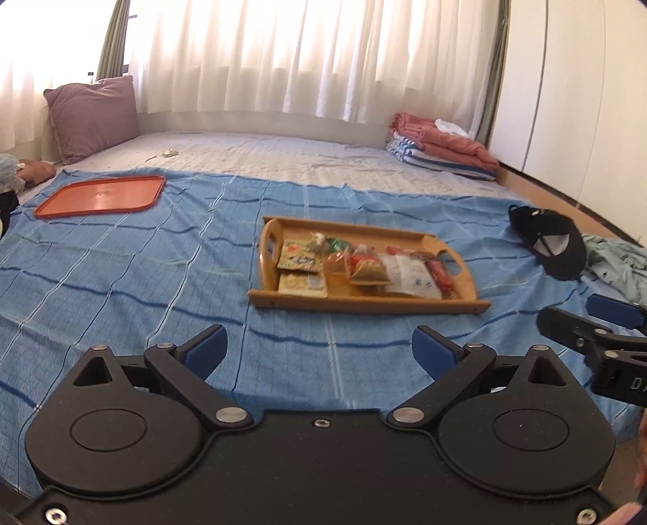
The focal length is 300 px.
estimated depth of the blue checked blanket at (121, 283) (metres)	0.38
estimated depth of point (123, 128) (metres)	1.27
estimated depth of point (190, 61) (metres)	1.34
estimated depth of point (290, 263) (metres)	0.46
